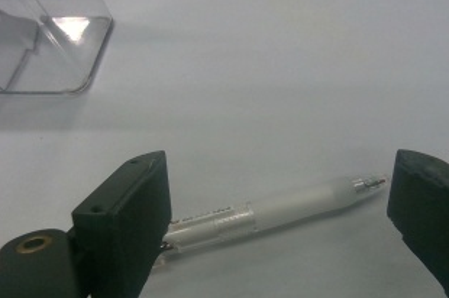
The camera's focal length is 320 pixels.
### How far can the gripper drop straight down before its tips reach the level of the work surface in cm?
1.6 cm

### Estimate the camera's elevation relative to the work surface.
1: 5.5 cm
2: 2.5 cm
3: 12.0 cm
3

